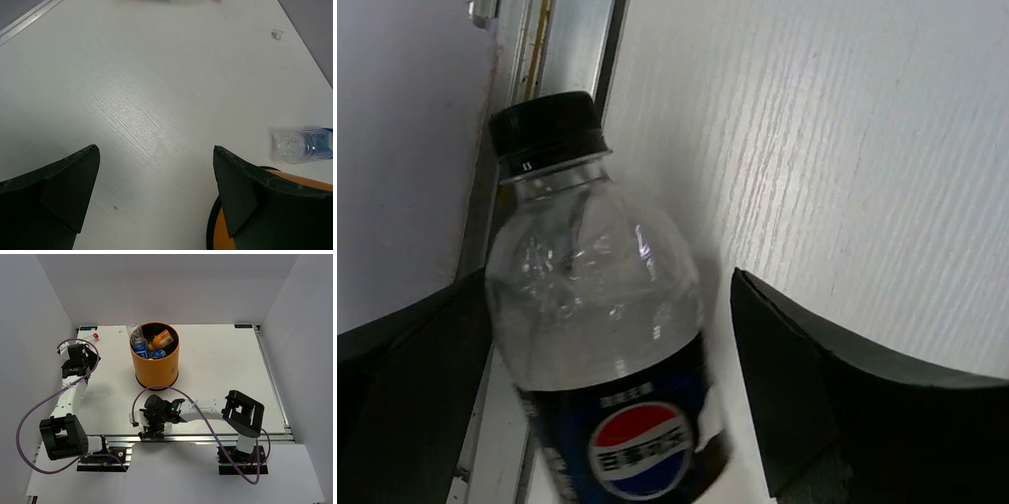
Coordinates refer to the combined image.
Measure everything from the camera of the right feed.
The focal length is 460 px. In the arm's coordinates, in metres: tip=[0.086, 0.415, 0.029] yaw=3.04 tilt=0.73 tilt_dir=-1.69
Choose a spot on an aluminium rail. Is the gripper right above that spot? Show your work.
Aluminium rail: at (575, 34)
Spot straight below the gripper: (614, 279)
Error right in the picture ≈ -0.013 m
Error up in the picture ≈ 0.078 m
Picture right, in the arm's axes = (cos(yaw), sin(yaw)) = (cos(3.04), sin(3.04)) = (-0.995, 0.101)
Picture up, in the arm's axes = (-sin(yaw), cos(yaw)) = (-0.101, -0.995)
Move = error right * picture right + error up * picture up = -0.013 * (-0.995, 0.101) + 0.078 * (-0.101, -0.995) = (0.005, -0.079) m
Goal = tip + move = (0.086, 0.415) + (0.005, -0.079) = (0.091, 0.336) m
Length of the move = sqrt(0.005^2 + (-0.079)^2) = 0.079 m
Lined up (within 0.02 m)? 0.079 >= 0.02, so no
